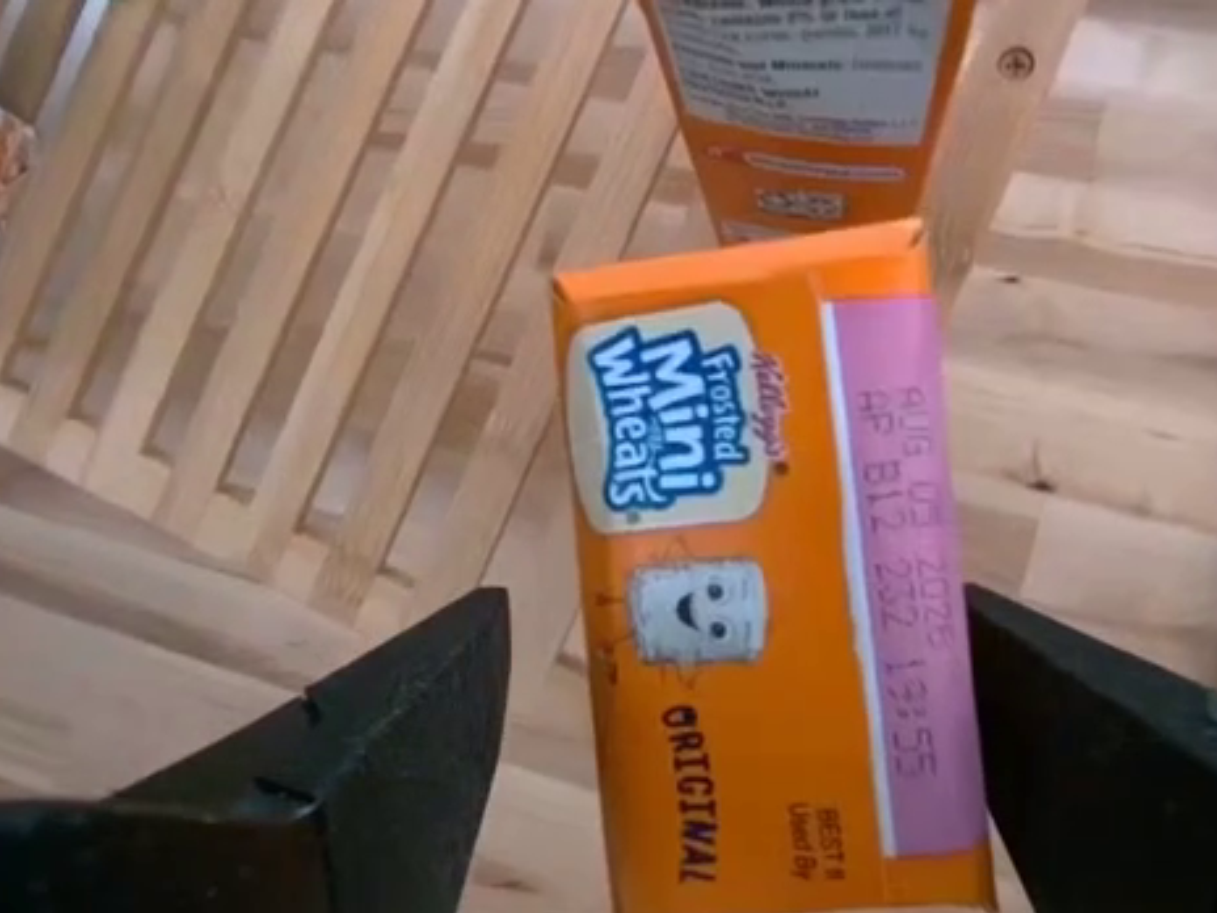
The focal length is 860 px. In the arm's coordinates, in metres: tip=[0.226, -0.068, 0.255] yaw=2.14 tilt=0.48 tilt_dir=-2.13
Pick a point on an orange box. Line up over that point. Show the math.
Orange box: pixel (769, 578)
Spot straight below the gripper: (737, 617)
Gap right in the image ≈ 0.007 m
Gap up in the image ≈ 0.007 m
Image right, in the arm's axes = (cos(yaw), sin(yaw)) = (cos(2.14), sin(2.14)) = (-0.539, 0.842)
Image up, in the arm's axes = (-sin(yaw), cos(yaw)) = (-0.842, -0.539)
Move = gap right · image right + gap up · image up = 0.007 · (-0.539, 0.842) + 0.007 · (-0.842, -0.539) = (-0.010, 0.002) m
New position = tip + move = (0.226, -0.068) + (-0.010, 0.002) = (0.216, -0.066) m
Length of the move = √((-0.010)² + 0.002²) = 0.010 m
Lined up to begin with (within 0.02 m)? 0.010 < 0.02, so yes
